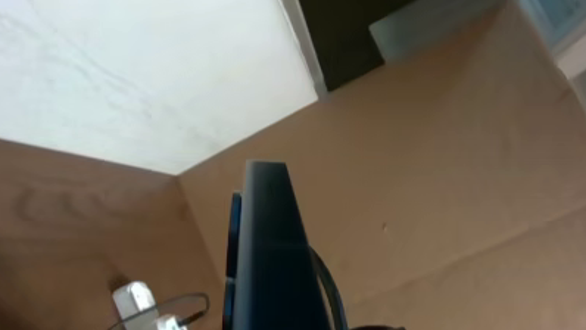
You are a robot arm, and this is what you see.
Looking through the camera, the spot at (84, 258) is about 0.580 m away.
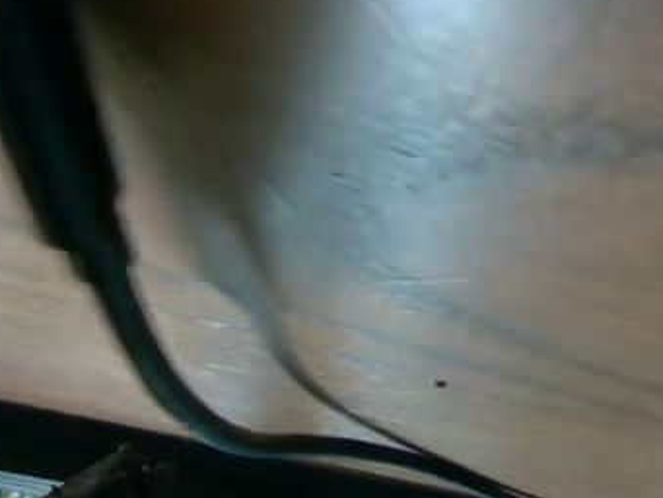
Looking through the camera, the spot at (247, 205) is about 0.080 m away.
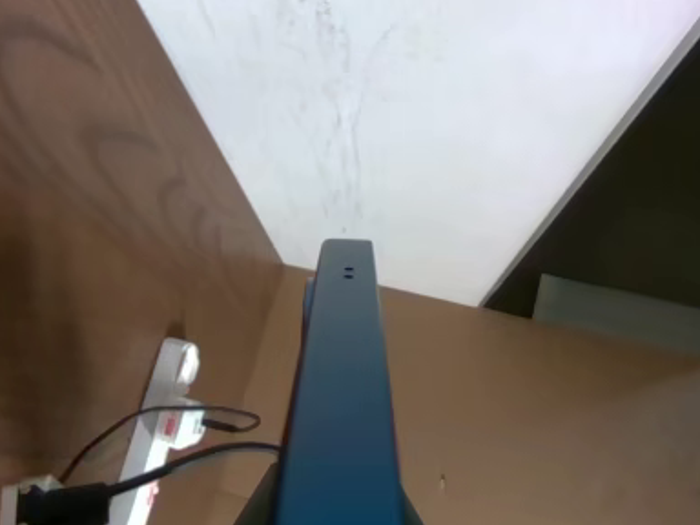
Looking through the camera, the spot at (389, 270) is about 0.959 m away.
